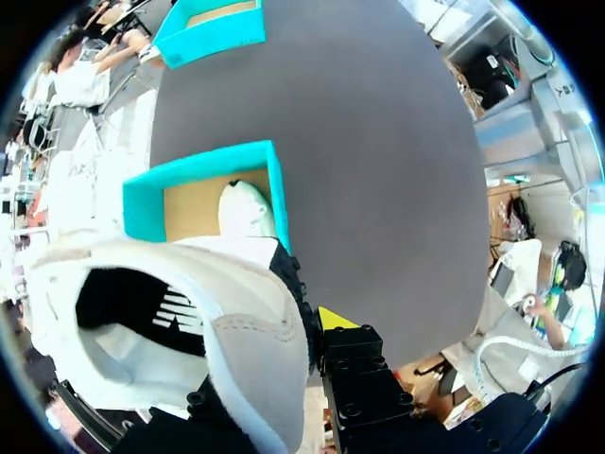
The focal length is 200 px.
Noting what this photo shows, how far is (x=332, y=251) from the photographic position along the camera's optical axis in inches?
16.46

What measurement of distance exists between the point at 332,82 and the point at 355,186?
0.274 m

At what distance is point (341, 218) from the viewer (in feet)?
1.356

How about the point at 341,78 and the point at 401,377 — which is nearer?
the point at 341,78

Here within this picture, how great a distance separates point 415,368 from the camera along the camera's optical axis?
129.9cm

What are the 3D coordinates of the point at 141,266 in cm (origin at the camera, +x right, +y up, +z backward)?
(-6.5, -1.4, -6.2)

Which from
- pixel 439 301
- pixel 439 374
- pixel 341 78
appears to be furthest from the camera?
pixel 439 374

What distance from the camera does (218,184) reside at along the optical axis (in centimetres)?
39.2

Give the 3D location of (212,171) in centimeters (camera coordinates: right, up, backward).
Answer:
(-17.1, 11.6, -34.7)

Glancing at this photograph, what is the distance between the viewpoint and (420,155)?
0.409 metres

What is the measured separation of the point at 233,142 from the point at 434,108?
558mm

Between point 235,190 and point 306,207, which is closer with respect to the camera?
point 235,190

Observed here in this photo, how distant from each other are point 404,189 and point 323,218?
0.205 m

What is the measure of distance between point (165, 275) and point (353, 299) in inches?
16.82

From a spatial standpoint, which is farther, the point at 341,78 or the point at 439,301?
the point at 439,301

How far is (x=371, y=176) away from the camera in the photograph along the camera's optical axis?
0.409 meters

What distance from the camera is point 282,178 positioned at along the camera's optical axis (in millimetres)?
402

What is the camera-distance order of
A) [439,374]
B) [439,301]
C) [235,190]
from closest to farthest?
[235,190] → [439,301] → [439,374]

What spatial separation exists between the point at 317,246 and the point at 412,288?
0.273m

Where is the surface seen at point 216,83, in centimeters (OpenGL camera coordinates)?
(-21.8, 38.1, -37.6)

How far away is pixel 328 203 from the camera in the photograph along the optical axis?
1.346ft

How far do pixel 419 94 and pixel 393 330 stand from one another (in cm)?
66.2

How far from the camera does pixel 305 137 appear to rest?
0.398m
